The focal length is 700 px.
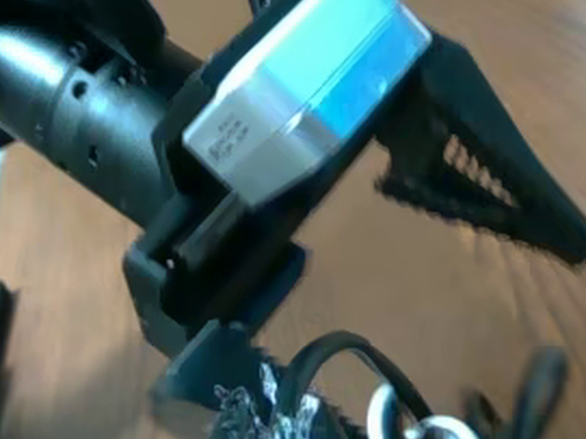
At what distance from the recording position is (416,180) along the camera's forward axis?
241mm

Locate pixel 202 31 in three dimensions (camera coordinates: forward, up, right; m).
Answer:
(0.909, 0.246, -0.119)

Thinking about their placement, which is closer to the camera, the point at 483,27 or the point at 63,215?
the point at 63,215

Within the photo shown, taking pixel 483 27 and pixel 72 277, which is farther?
pixel 483 27

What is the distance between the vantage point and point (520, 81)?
68.1cm

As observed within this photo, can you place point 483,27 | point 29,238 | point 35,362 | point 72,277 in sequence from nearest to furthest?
point 35,362
point 72,277
point 29,238
point 483,27

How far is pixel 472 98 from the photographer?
204mm

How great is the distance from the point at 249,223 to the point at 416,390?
242 mm

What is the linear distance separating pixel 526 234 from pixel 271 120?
4.52 inches

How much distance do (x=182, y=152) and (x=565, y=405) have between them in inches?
11.94

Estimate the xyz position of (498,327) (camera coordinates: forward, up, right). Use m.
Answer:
(0.458, -0.069, 0.132)

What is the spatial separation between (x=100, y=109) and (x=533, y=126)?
491mm

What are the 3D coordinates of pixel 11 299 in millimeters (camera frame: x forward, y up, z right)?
(643, -75, -263)

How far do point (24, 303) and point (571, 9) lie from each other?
2.095ft

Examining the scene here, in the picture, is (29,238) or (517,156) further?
(29,238)

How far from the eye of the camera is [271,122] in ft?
0.472

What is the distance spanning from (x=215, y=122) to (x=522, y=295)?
0.365 m

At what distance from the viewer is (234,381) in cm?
16.6

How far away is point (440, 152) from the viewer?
22.6cm

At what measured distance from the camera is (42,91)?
0.214 m

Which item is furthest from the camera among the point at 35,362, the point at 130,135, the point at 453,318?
the point at 35,362

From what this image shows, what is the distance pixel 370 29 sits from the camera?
13.9 centimetres

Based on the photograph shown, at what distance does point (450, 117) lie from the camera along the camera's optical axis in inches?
8.06
